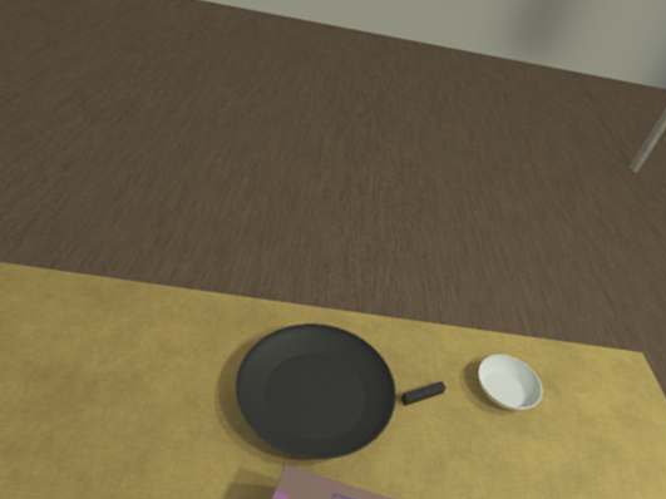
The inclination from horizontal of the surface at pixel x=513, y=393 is 0°.
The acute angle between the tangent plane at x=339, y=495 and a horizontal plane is 0°.
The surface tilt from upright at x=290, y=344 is 63°.
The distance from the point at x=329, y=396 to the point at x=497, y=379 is 26 cm.
